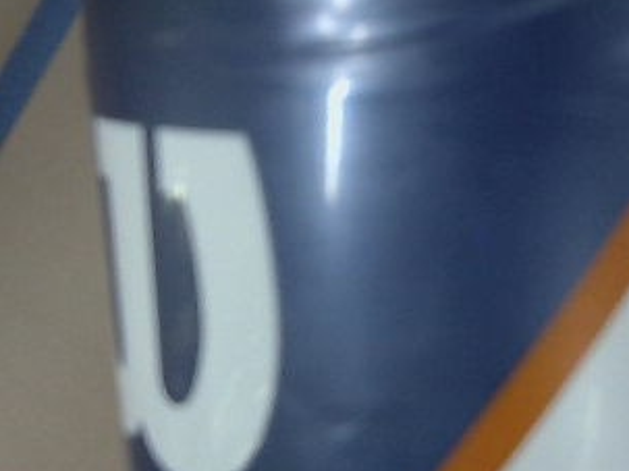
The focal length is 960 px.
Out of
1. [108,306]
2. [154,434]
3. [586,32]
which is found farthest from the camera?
[108,306]

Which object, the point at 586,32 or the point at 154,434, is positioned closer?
the point at 586,32

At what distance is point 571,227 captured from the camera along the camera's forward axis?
0.085 meters

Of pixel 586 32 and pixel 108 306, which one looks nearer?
pixel 586 32

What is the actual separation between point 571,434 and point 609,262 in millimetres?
16

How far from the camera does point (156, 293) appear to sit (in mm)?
99

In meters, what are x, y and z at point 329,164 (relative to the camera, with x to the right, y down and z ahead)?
(0.001, -0.006, 0.085)

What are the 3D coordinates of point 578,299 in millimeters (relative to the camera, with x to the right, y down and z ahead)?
(24, 6, 86)

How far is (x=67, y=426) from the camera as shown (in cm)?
26.0

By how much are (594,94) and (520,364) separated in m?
0.025

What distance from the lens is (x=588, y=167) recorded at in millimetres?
84

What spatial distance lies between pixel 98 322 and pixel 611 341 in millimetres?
190

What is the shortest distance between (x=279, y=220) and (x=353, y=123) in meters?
0.012

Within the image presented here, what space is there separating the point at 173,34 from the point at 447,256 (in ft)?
0.108

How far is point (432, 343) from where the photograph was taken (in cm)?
8.7

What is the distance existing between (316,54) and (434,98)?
11mm

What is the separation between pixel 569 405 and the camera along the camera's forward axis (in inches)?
3.45

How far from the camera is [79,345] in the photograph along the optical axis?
0.258 meters

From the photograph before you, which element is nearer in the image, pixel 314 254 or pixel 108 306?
pixel 314 254

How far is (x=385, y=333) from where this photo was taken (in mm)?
88

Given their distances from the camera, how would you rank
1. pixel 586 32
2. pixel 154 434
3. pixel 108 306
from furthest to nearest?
pixel 108 306, pixel 154 434, pixel 586 32

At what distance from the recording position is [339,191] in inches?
3.38

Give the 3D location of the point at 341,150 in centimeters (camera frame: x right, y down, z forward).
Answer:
(0.2, -0.8, 8.5)
